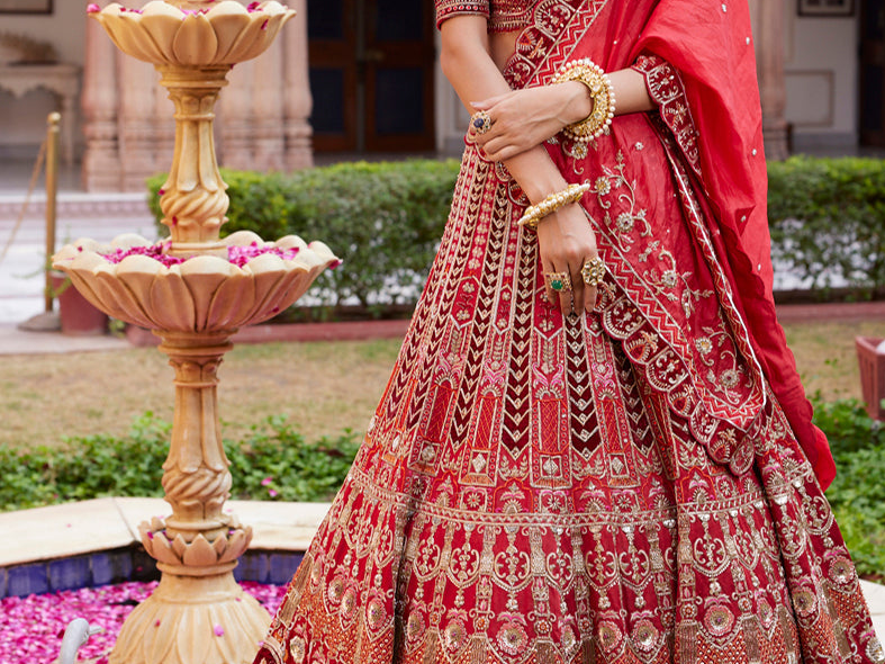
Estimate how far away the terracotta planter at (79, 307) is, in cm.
853.9
